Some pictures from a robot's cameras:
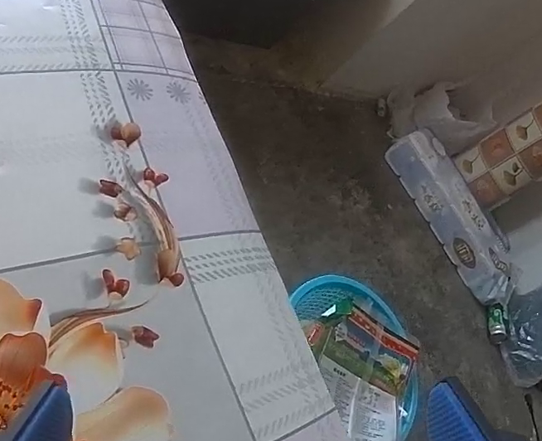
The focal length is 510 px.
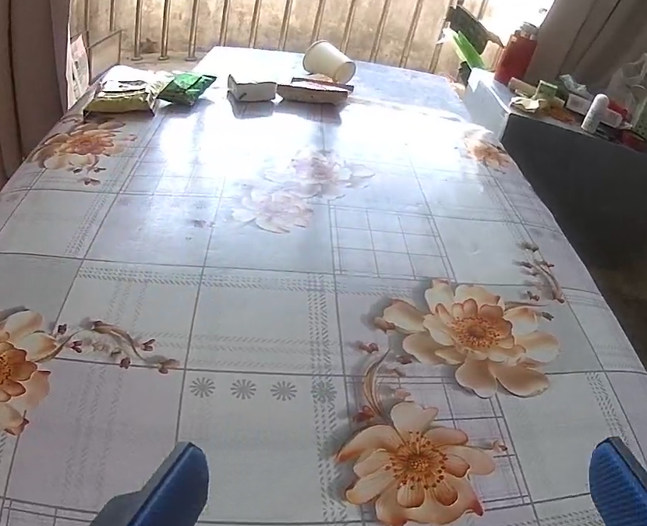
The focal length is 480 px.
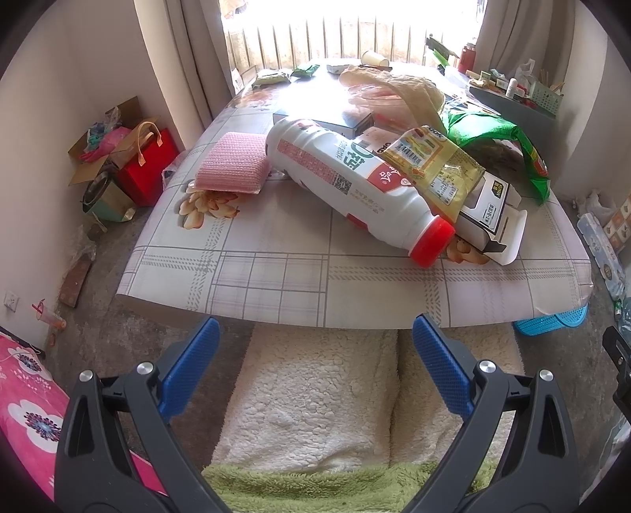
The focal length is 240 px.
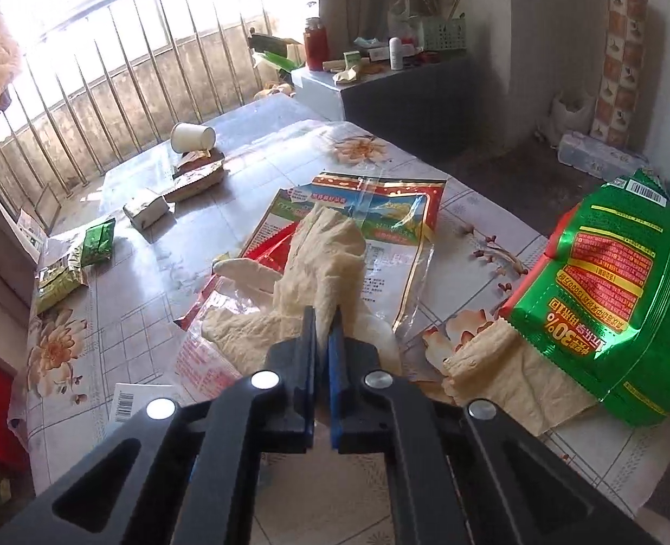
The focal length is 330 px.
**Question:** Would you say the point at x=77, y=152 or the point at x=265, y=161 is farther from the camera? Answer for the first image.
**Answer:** The point at x=265, y=161

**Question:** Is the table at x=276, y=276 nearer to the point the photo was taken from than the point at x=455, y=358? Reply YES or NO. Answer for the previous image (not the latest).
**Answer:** NO

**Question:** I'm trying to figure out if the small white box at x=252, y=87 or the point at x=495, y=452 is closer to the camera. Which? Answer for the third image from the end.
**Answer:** The point at x=495, y=452

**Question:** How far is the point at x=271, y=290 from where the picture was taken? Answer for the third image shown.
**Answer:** 7.6 inches

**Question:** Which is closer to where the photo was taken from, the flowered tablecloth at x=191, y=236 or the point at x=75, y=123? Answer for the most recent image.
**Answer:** The flowered tablecloth at x=191, y=236

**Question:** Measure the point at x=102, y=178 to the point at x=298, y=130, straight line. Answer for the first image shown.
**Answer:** 39.6 inches

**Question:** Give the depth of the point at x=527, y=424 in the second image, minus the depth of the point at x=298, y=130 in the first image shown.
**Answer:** -36.4 inches

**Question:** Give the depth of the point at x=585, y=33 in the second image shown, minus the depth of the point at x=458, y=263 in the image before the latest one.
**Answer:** 35.8 inches

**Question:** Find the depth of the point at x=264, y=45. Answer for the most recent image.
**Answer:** 50.0 inches

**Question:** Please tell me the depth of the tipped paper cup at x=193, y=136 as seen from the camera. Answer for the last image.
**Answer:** 24.1 inches

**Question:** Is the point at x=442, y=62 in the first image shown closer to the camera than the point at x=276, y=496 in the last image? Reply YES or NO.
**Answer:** NO

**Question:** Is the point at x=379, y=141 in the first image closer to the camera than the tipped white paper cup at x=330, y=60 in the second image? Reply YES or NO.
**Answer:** NO

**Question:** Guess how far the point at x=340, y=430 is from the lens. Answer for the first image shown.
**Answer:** 9.1 inches

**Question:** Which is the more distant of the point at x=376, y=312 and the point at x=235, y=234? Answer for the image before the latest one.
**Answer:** The point at x=235, y=234

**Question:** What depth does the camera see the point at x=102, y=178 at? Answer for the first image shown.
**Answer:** 8.5 inches

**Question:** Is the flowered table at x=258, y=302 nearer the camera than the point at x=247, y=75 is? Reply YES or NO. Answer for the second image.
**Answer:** YES

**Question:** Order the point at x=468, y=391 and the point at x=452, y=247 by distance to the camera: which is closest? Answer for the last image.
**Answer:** The point at x=468, y=391

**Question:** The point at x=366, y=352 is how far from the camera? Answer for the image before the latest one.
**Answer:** 7.1 inches

